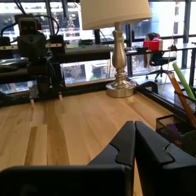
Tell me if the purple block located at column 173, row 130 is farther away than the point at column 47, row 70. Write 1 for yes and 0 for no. 0
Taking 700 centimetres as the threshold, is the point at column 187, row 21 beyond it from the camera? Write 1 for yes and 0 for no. 0
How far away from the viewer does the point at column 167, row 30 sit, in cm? 390.9 centimetres
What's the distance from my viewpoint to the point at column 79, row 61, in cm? 106.5 centimetres
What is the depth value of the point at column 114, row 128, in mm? 469 millimetres
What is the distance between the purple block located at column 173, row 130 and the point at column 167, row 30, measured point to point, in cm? 412.0 centimetres
